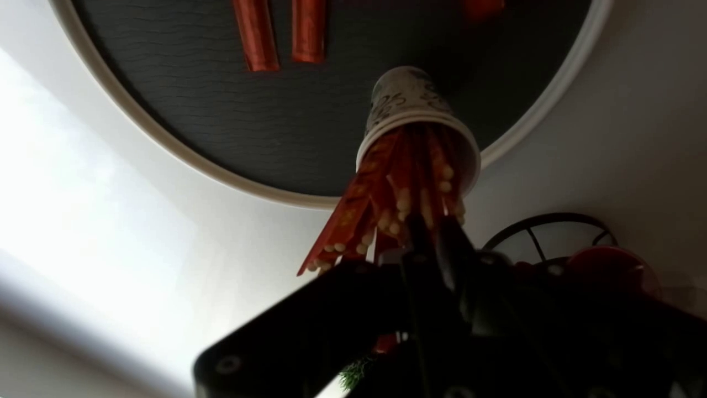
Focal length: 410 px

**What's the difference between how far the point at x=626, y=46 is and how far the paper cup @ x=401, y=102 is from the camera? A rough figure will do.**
It's 7 centimeters farther away.

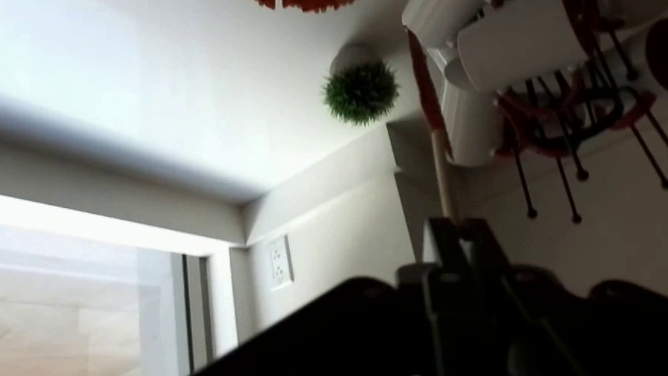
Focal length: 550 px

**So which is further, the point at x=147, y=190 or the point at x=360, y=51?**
I think the point at x=147, y=190.

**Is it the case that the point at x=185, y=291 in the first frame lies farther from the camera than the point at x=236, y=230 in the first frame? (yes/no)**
Yes

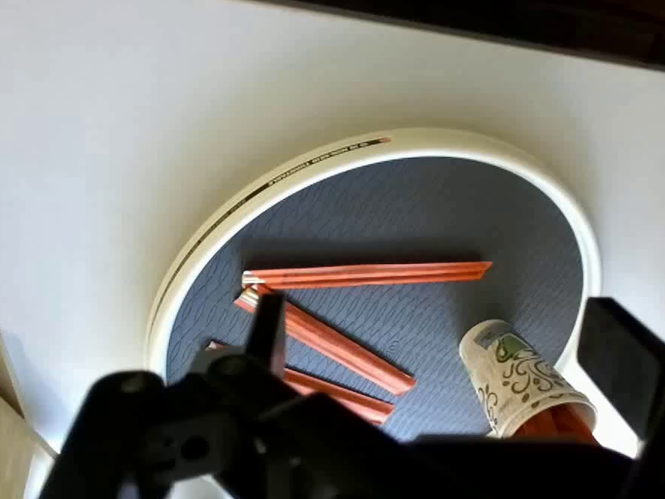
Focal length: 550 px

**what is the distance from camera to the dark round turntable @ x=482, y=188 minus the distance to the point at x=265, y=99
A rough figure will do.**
Roughly 6 centimeters farther from the camera.

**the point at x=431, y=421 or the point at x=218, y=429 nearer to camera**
The point at x=218, y=429, it seems.

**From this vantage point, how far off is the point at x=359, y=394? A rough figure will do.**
The camera is 56 centimeters from the point at x=359, y=394.

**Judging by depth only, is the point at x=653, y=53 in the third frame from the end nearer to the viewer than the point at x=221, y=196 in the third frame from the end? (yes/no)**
Yes

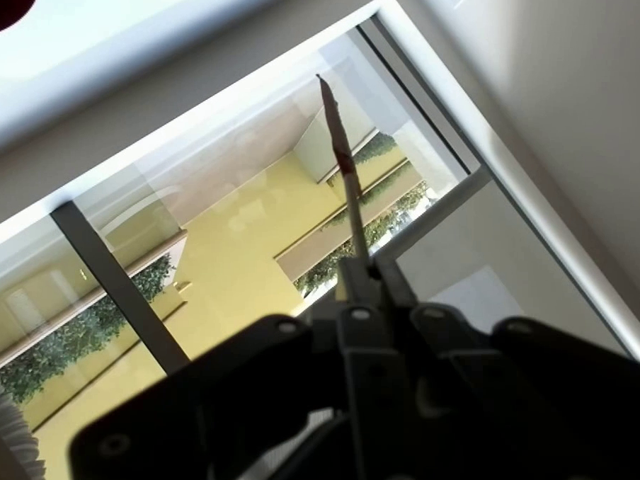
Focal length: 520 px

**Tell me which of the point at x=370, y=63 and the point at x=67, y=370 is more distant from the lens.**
The point at x=370, y=63 is deeper.

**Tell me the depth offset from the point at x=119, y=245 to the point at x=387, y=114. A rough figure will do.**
About 26 centimeters.

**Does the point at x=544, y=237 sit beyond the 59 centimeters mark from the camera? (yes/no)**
Yes

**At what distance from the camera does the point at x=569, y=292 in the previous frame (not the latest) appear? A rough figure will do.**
Approximately 56 centimeters.

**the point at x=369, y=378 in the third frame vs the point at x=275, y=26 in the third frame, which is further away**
That's the point at x=369, y=378 in the third frame.

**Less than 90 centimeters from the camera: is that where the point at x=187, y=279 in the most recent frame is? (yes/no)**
No

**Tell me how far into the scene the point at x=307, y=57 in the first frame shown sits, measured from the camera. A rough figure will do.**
Around 36 centimeters.

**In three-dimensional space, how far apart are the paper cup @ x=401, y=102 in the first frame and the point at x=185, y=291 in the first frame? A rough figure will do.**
They're about 48 centimeters apart.

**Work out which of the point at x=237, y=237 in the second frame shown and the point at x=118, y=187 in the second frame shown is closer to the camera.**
the point at x=118, y=187 in the second frame shown

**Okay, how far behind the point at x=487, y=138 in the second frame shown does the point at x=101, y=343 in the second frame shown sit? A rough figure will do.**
That's about 86 centimeters.

